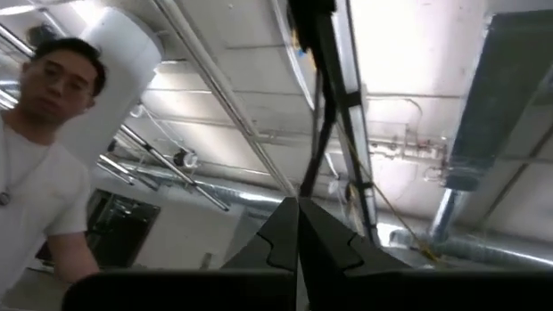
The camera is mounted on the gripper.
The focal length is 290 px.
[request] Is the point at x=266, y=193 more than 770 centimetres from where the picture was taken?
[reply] no
